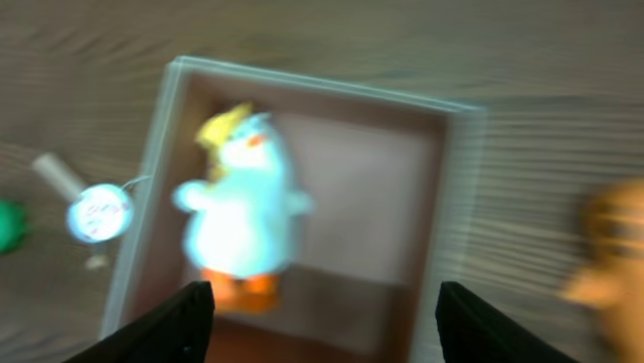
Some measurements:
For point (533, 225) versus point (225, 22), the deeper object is point (225, 22).
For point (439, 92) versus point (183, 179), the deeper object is point (439, 92).
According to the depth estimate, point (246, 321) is 28.1 centimetres from the camera.
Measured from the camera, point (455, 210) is 27.6 centimetres away.
